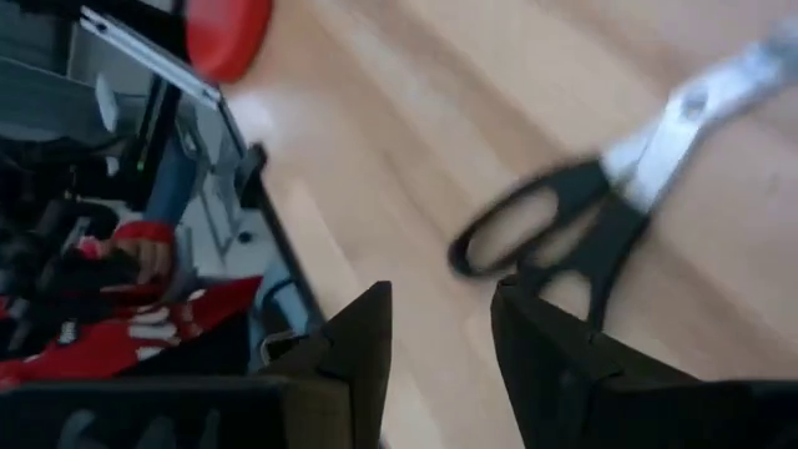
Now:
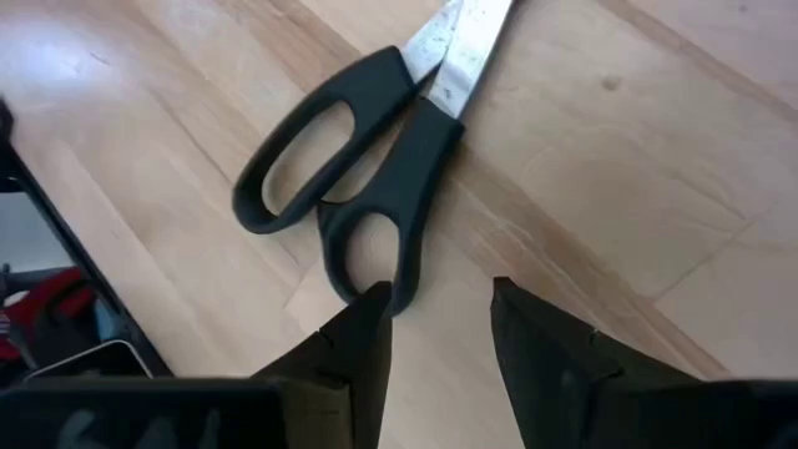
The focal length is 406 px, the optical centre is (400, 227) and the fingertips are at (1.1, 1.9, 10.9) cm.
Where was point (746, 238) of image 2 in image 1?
out of view
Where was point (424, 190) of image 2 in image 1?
[615, 262]
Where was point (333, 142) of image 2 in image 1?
[538, 220]
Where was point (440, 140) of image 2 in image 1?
[631, 228]
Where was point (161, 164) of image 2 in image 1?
[379, 209]
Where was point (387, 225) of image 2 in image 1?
[579, 282]
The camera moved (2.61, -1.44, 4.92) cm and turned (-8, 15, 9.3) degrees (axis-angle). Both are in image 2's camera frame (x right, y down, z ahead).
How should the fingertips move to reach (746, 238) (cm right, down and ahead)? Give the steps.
Match in image 1: out of view, so can't triangulate
Depth by eye: about 8.8 cm
Right of the camera = (x - centre x) * depth / focal length = (746 - 400) * 8.8 / 406 = 7.5 cm
Down from the camera = (y - centre y) * depth / focal length = (238 - 227) * 8.8 / 406 = 0.2 cm
Offset = (right, down, depth) - fingertips = (7.5, 0.2, 8.8) - (1.1, 1.9, 10.9) = (6.4, -1.7, -2.1) cm
Would the fingertips close on that exact spot? no
